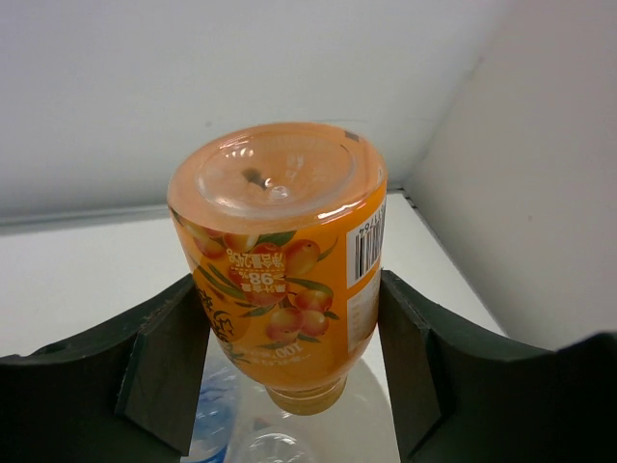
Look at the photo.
Depth to point (351, 26), please. Roughly is fine. 567 millimeters
i need the depth for point (210, 52)
Roughly is fine. 512 millimeters
How far does point (210, 52) sit from point (318, 90)? Roughly is fine. 190 millimeters
